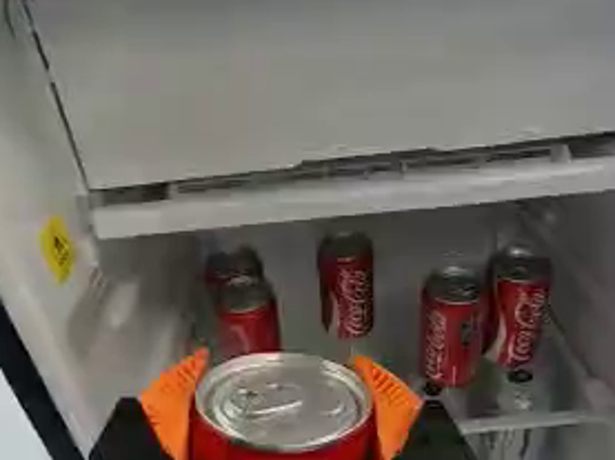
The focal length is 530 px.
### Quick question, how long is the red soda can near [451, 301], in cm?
11.5

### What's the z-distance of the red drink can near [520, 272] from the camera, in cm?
46.5

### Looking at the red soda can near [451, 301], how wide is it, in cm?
5.3

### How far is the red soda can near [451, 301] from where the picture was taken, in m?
0.473

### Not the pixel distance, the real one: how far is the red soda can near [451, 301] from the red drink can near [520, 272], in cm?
6.4

